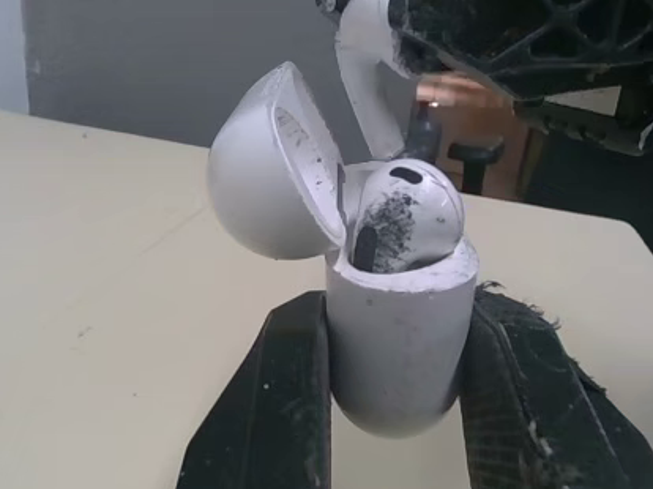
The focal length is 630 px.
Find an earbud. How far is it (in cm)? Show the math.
Position in the image: (409, 226)
Edge pixels: (403, 270), (418, 161)
Size in pixels = sqrt((418 - 403)**2 + (270 - 161)**2) = 110 px
Actual size ~ 1.4 cm
Distance from the camera = focal length * actual size / size in pixels = 630 * 1.4 / 110 = 8.0 cm
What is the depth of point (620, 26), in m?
0.11
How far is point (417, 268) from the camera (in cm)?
7.7
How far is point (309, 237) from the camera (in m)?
0.08
